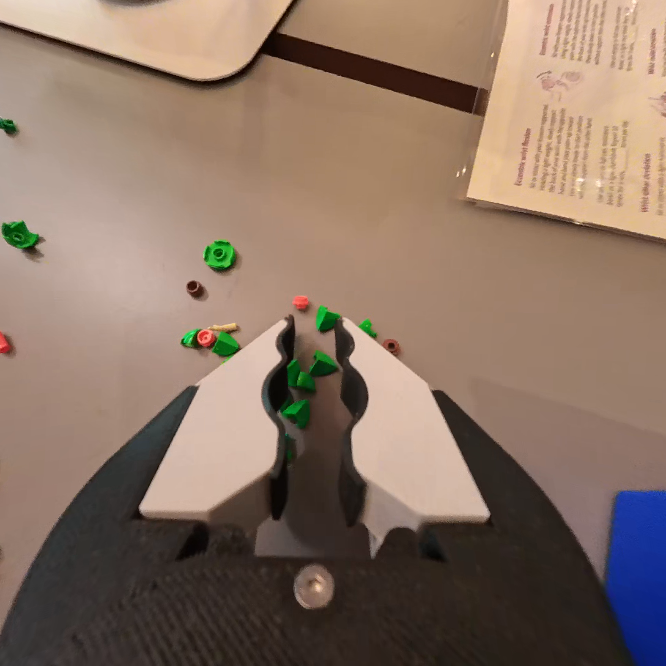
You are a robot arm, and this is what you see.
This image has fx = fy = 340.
**Question:** What's the distance to the spot at column 213, row 415 from the camera position?
A: 37.8 cm B: 8.2 cm C: 81.0 cm D: 17.6 cm
**Answer:** B

**Question:** Of the spot at column 484, row 191 and the spot at column 64, row 385, which is a longer way from the camera?
A: the spot at column 484, row 191 B: the spot at column 64, row 385
**Answer:** A

**Question:** Identify whichever of the spot at column 138, row 137 and the spot at column 643, row 405 lies farther from the camera.
A: the spot at column 643, row 405 B: the spot at column 138, row 137
**Answer:** B

**Question:** how far is it the spot at column 213, row 415 to the spot at column 376, row 234
A: 96.6 cm B: 49.3 cm C: 12.9 cm D: 25.2 cm
**Answer:** C

**Question:** So how far is the spot at column 484, row 191 from the spot at column 657, row 94?
A: 23.7 cm B: 6.0 cm C: 11.9 cm
**Answer:** C

**Question:** What depth does the camera see the spot at column 657, row 94 at?
A: 7.9 cm B: 32.7 cm C: 20.4 cm D: 12.7 cm
**Answer:** C

